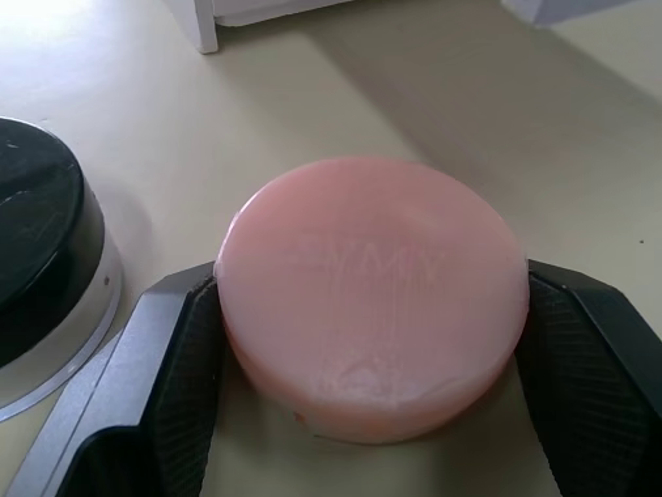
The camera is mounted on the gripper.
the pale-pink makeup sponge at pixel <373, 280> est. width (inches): 2.1
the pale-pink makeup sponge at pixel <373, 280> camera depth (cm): 8.7
